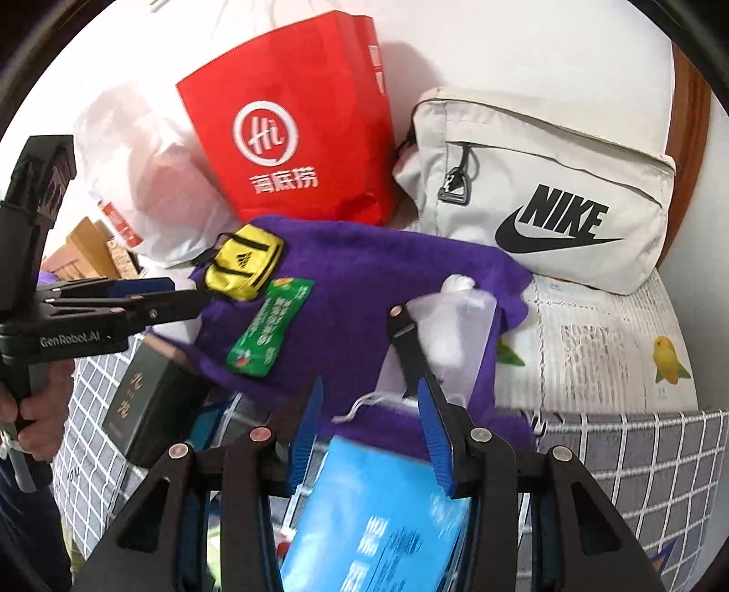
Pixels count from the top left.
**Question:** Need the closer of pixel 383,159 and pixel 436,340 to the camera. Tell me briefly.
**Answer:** Of pixel 436,340 and pixel 383,159, the one nearer the lens is pixel 436,340.

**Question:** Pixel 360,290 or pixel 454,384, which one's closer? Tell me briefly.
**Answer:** For pixel 454,384 versus pixel 360,290, closer to the camera is pixel 454,384.

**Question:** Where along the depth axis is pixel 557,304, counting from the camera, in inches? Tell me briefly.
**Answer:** Pixel 557,304 lies at roughly 9.5 inches from the camera.

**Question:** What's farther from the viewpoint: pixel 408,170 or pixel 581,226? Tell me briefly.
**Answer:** Of pixel 408,170 and pixel 581,226, the one farther from the camera is pixel 408,170.

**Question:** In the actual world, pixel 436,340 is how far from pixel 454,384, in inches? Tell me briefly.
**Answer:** The vector from pixel 436,340 to pixel 454,384 has a length of 1.7 inches.

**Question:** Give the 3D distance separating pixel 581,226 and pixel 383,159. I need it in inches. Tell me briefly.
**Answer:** From pixel 581,226 to pixel 383,159 it is 9.0 inches.

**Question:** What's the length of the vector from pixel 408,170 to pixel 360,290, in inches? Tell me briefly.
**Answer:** Going straight from pixel 408,170 to pixel 360,290 covers 5.9 inches.

